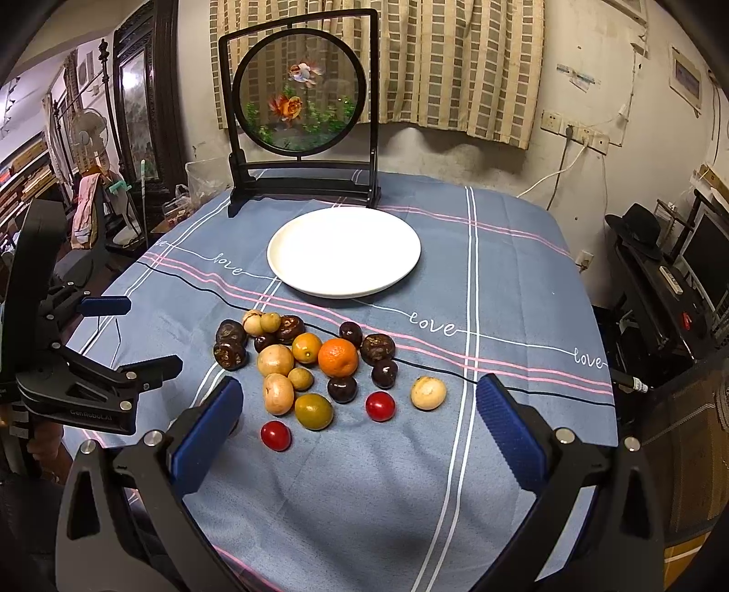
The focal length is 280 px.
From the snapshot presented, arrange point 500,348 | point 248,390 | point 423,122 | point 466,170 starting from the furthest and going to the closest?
point 466,170, point 423,122, point 500,348, point 248,390

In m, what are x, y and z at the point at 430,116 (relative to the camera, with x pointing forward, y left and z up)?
(0.879, -0.264, 0.685)

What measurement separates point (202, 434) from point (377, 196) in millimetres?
609

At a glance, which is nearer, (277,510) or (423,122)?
(277,510)

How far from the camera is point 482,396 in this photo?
0.351 feet

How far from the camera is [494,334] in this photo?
0.350 metres

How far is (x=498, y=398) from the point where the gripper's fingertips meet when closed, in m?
0.063

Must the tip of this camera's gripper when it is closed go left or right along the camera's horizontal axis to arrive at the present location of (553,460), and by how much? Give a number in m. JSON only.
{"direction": "right", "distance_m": 0.055}

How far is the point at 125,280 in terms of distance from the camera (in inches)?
17.20

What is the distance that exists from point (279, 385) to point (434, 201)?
0.524 meters

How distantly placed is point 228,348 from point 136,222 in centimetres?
194.8

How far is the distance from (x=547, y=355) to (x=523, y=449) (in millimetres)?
321

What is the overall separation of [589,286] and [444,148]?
1.094 m

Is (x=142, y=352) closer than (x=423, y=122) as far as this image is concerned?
Yes

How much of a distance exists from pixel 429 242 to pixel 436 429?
337 mm

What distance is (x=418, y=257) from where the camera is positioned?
431mm

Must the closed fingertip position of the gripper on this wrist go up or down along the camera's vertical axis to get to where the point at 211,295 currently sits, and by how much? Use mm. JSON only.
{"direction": "up", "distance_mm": 39}

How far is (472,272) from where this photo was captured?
440 mm

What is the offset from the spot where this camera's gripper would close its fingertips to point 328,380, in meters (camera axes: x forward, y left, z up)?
(0.193, 0.040, -0.062)

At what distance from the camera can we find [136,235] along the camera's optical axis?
1.519m

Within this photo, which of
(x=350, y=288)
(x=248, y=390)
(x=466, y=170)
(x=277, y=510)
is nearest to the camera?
(x=277, y=510)

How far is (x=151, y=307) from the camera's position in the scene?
0.396 m

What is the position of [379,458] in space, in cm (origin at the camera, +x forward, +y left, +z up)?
(24.9, -1.9, -16.3)

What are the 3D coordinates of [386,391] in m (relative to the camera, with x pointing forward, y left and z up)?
(0.309, -0.029, -0.108)

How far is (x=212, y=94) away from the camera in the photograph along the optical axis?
105.0 centimetres

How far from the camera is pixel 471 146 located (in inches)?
38.79

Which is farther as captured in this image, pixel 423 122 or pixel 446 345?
pixel 423 122
